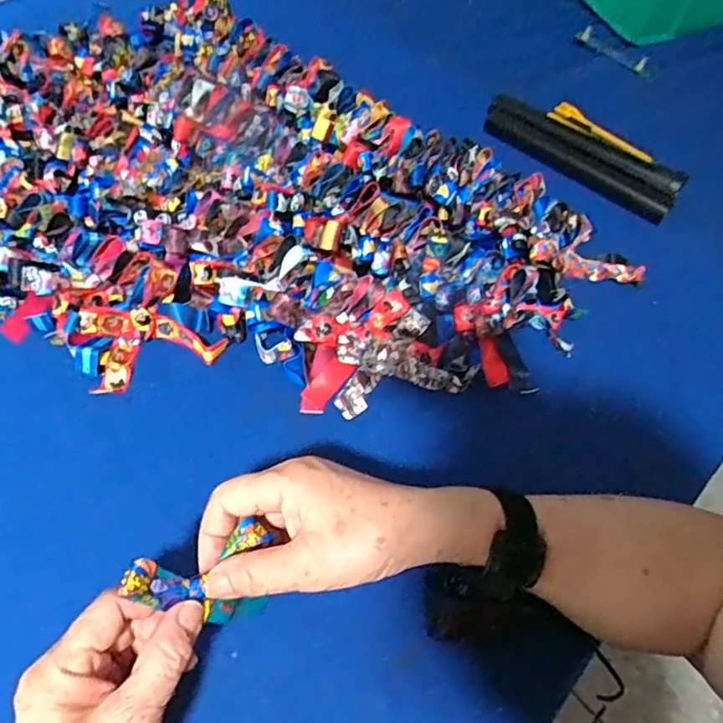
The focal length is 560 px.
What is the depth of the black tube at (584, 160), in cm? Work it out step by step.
Edges: (493, 99), (675, 200)
Real size ≈ 22.9 cm
Size in pixels = √((675 − 493)² + (200 − 99)²) = 208 px
Distance = focal length × real size / size in pixels = 560 × 22.9 / 208 = 61.7 cm
